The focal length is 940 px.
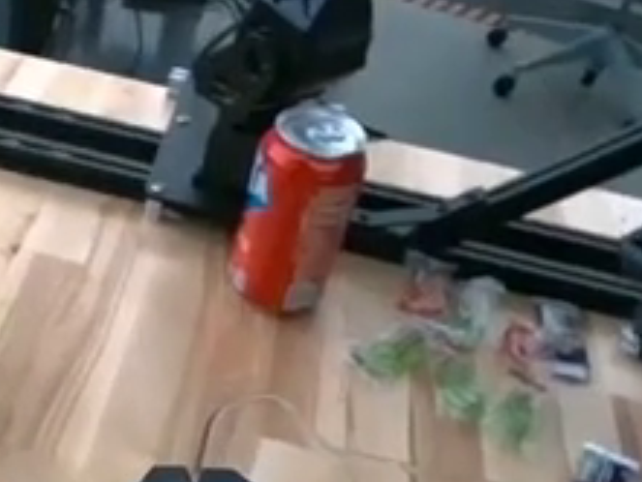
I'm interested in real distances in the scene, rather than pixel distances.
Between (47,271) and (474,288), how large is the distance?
0.300 metres

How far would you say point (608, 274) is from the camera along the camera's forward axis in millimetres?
744

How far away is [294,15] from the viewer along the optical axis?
611 mm

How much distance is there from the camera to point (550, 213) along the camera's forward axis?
81.7 cm

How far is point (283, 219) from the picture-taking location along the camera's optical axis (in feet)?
1.933

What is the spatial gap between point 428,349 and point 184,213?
194 mm

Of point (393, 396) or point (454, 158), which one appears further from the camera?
point (454, 158)

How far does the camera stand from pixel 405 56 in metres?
3.285

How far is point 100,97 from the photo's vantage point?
0.790m

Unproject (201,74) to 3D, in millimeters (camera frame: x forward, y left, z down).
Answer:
(673, 85, -116)

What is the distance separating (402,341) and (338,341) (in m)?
0.042

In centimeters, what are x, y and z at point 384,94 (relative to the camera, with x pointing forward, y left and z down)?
(300.6, -17.3, -43.3)

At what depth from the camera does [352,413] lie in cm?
57.4

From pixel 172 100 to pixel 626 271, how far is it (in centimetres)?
37.9

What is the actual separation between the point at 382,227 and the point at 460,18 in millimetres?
3072

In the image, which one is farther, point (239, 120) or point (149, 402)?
point (239, 120)

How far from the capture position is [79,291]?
596mm

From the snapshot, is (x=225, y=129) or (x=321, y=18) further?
(x=225, y=129)

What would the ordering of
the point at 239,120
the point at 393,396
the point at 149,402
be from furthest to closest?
the point at 239,120 > the point at 393,396 > the point at 149,402

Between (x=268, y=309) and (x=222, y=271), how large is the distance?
49 millimetres

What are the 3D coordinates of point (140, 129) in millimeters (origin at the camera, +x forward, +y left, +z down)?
(749, 144, -89)

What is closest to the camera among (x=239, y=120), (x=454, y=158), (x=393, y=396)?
(x=393, y=396)

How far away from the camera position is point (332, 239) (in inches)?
23.87
